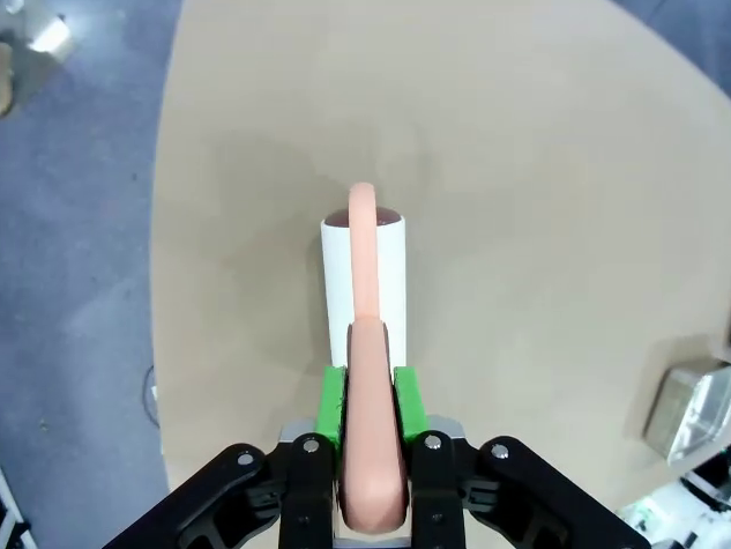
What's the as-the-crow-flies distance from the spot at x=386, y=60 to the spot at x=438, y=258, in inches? 5.3 in.
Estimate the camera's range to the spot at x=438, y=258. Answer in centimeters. 27.9 cm.
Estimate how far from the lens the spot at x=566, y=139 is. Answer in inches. 11.5 in.
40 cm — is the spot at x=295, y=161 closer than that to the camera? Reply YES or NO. YES.
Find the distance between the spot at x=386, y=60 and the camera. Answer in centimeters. 24.0 cm.
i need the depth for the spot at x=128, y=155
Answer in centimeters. 95.5 cm.
